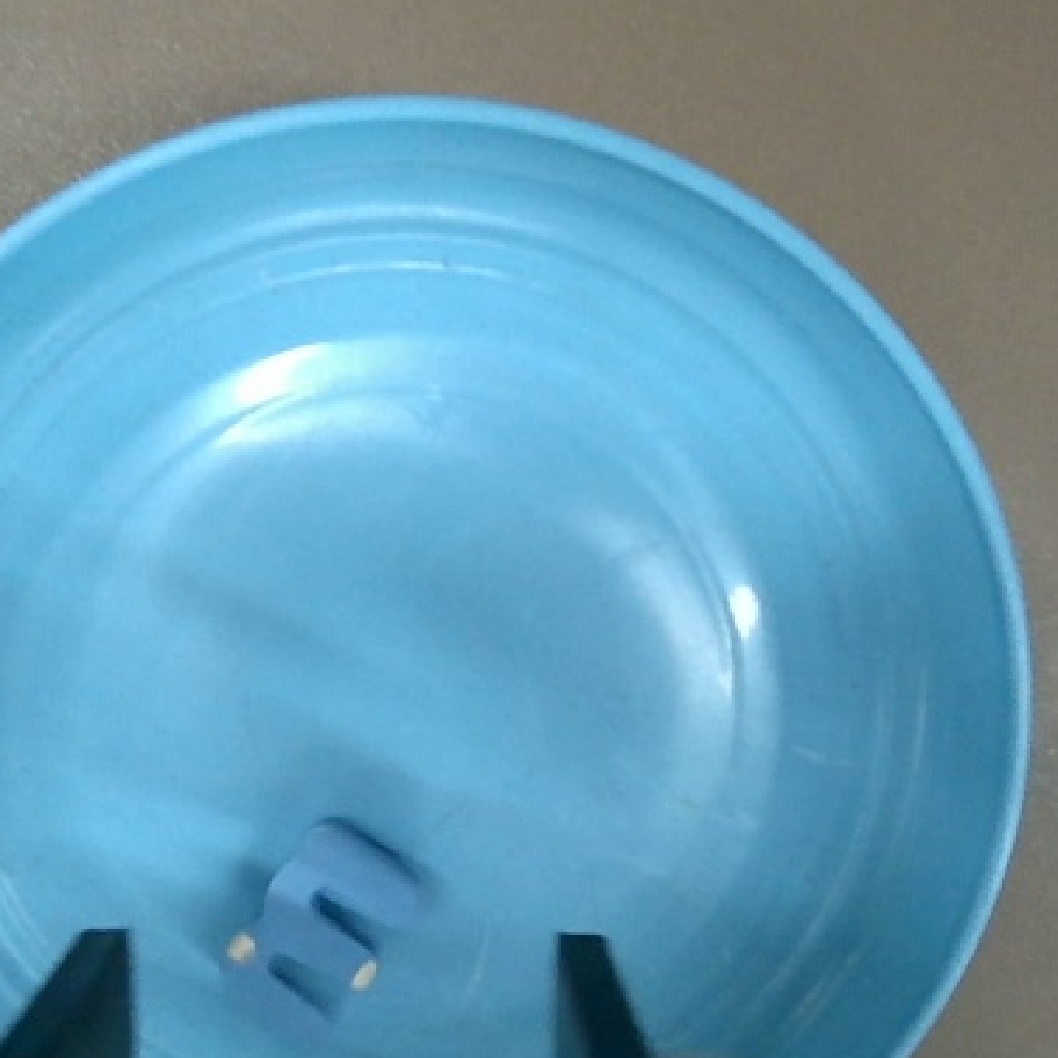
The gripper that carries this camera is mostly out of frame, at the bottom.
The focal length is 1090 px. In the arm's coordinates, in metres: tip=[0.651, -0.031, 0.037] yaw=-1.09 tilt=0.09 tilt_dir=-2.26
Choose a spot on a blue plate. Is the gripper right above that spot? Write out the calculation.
Blue plate: at (427, 472)
Going straight down, the gripper lands at: (344, 928)
Error right in the picture ~ 0.017 m
Error up in the picture ~ 0.080 m
Picture right, in the arm's axes = (cos(yaw), sin(yaw)) = (cos(-1.09), sin(-1.09)) = (0.462, -0.887)
Picture up, in the arm's axes = (-sin(yaw), cos(yaw)) = (0.887, 0.462)
Move = error right * picture right + error up * picture up = 0.017 * (0.462, -0.887) + 0.080 * (0.887, 0.462) = (0.079, 0.022) m
Target = tip + move = (0.651, -0.031) + (0.079, 0.022) = (0.730, -0.009) m
Length of the move = sqrt(0.079**2 + 0.022**2) = 0.082 m
Lined up (within 0.02 m)? 0.082 >= 0.02, so no
